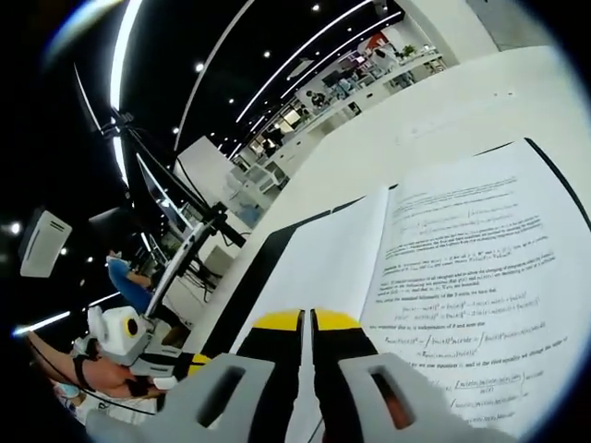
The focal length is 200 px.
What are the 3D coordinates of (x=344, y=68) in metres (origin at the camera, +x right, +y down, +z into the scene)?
(0.996, -3.761, 3.467)

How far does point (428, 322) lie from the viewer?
87mm

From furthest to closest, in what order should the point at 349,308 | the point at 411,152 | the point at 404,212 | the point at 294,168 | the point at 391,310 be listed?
1. the point at 294,168
2. the point at 411,152
3. the point at 404,212
4. the point at 349,308
5. the point at 391,310

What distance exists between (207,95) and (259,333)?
4.492 m

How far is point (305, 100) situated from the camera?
4.766m

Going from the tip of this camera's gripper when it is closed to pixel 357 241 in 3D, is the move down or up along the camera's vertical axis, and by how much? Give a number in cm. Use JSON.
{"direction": "up", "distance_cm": 4.6}

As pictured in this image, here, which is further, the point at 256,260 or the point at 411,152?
the point at 256,260

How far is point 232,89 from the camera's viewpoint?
344.2cm

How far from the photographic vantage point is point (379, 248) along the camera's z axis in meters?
0.163

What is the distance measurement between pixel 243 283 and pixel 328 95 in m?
5.804

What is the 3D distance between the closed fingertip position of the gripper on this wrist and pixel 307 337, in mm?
40

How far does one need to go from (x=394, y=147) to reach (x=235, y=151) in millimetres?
5515

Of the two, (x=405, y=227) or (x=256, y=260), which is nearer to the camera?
(x=405, y=227)

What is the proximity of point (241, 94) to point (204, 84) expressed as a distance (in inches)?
55.74

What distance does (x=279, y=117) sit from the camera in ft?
16.033

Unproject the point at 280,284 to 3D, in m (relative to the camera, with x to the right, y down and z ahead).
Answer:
(-0.030, 0.078, 0.250)

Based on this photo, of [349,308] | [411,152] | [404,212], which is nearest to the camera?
[349,308]

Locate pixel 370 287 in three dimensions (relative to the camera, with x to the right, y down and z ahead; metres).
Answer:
(0.053, 0.048, 0.141)

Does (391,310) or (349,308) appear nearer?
(391,310)

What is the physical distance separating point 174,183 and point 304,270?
515 millimetres

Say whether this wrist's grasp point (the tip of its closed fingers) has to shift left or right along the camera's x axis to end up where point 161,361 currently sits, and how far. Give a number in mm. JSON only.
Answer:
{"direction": "left", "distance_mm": 206}

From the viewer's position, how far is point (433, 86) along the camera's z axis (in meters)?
0.393

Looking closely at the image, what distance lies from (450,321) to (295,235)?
10.80 inches

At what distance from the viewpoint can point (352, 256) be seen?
0.610 feet

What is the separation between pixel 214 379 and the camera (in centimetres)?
4.4

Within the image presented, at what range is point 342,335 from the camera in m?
0.079

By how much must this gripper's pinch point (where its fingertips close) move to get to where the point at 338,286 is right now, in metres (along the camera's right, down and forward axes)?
(0.028, -0.007, 0.045)
